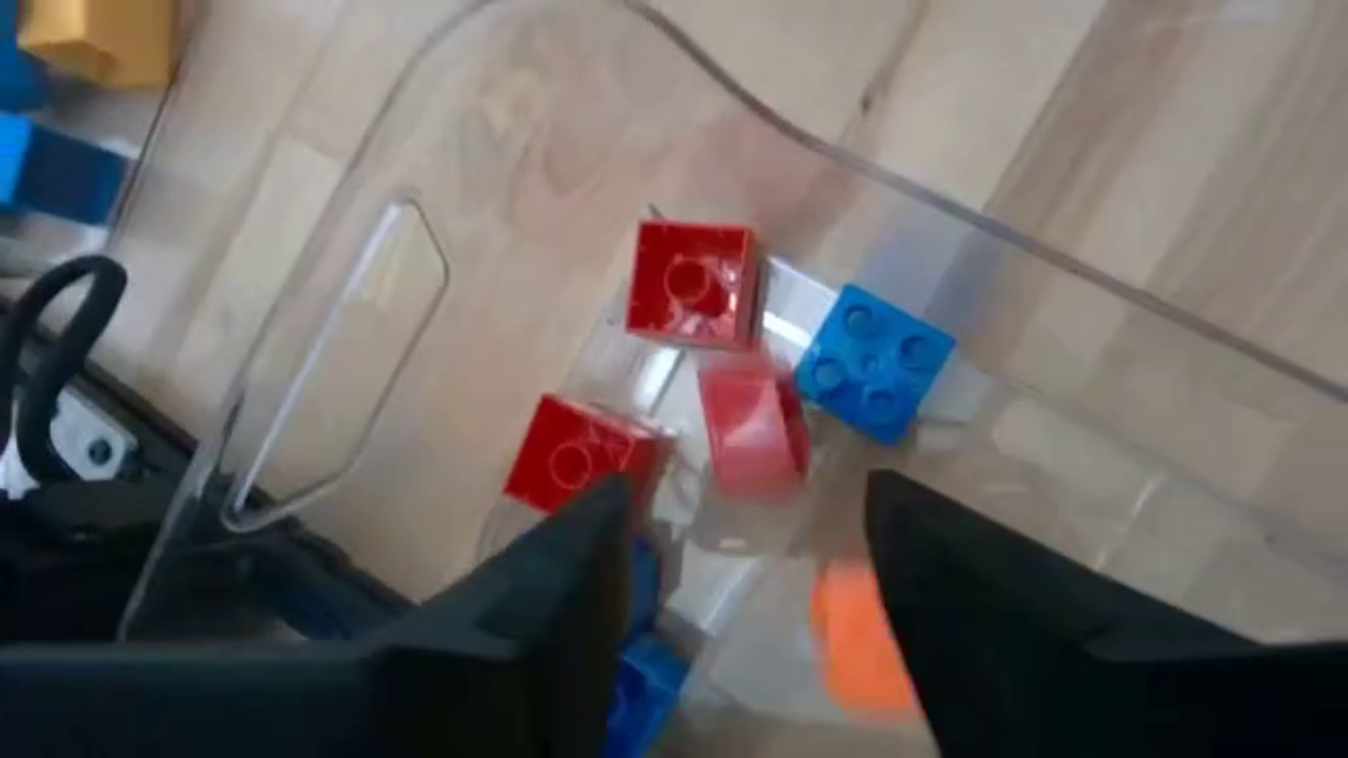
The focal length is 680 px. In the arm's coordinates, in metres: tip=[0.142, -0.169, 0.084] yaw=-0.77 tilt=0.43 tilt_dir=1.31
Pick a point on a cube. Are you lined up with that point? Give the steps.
Cube: at (873, 361)
Going straight down, the gripper lands at: (779, 465)
Offset right in the image ≈ 0.024 m
Offset up in the image ≈ 0.027 m
Image right, in the arm's axes = (cos(yaw), sin(yaw)) = (cos(-0.77), sin(-0.77)) = (0.718, -0.696)
Image up, in the arm's axes = (-sin(yaw), cos(yaw)) = (0.696, 0.718)
Move = offset right × image right + offset up × image up = 0.024 × (0.718, -0.696) + 0.027 × (0.696, 0.718) = (0.036, 0.003) m
New position = tip + move = (0.142, -0.169) + (0.036, 0.003) = (0.178, -0.166) m
Length of the move = √(0.036² + 0.003²) = 0.036 m
Lined up (within 0.02 m)? 0.036 ≥ 0.02, so no
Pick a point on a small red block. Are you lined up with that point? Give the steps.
Small red block: at (696, 270)
Going straight down, the gripper lands at: (779, 465)
Offset right in the image ≈ -0.022 m
Offset up in the image ≈ 0.053 m
Image right, in the arm's axes = (cos(yaw), sin(yaw)) = (cos(-0.77), sin(-0.77)) = (0.718, -0.696)
Image up, in the arm's axes = (-sin(yaw), cos(yaw)) = (0.696, 0.718)
Move = offset right × image right + offset up × image up = -0.022 × (0.718, -0.696) + 0.053 × (0.696, 0.718) = (0.021, 0.053) m
New position = tip + move = (0.142, -0.169) + (0.021, 0.053) = (0.163, -0.116) m
Length of the move = √(0.021² + 0.053²) = 0.057 m
Lined up (within 0.02 m)? 0.057 ≥ 0.02, so no
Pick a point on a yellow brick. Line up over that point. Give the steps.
Yellow brick: at (100, 38)
Going straight down, the gripper lands at: (779, 465)
Offset right in the image ≈ -0.237 m
Offset up in the image ≈ 0.145 m
Image right, in the arm's axes = (cos(yaw), sin(yaw)) = (cos(-0.77), sin(-0.77)) = (0.718, -0.696)
Image up, in the arm's axes = (-sin(yaw), cos(yaw)) = (0.696, 0.718)
Move = offset right × image right + offset up × image up = -0.237 × (0.718, -0.696) + 0.145 × (0.696, 0.718) = (-0.069, 0.269) m
New position = tip + move = (0.142, -0.169) + (-0.069, 0.269) = (0.073, 0.100) m
Length of the move = √((-0.069)² + 0.269²) = 0.278 m
Lined up already (within 0.02 m)? 0.278 ≥ 0.02, so no
